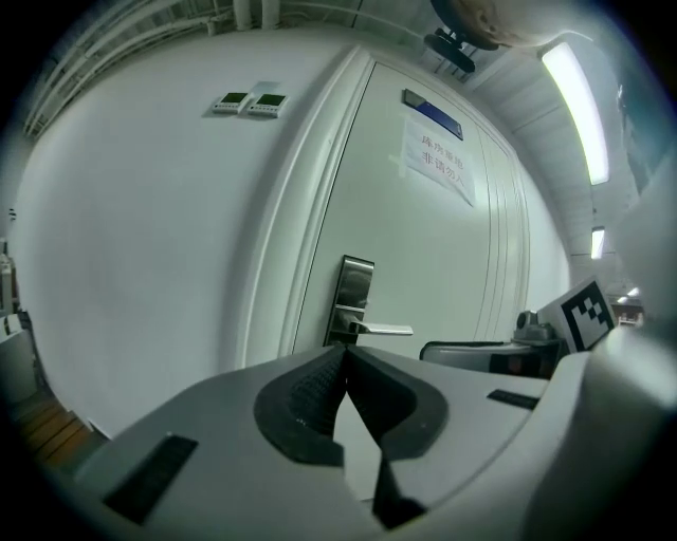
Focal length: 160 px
Query: Between the spot at column 432, row 236 and the spot at column 266, row 226, what's closest to the camera?
Result: The spot at column 266, row 226.
Query: From the camera's point of view, is the spot at column 435, row 357 or the spot at column 292, row 320 farther away?
Result: The spot at column 292, row 320.
Query: Which is closest to the camera between the spot at column 231, row 231 and the spot at column 455, row 201?
Result: The spot at column 231, row 231.
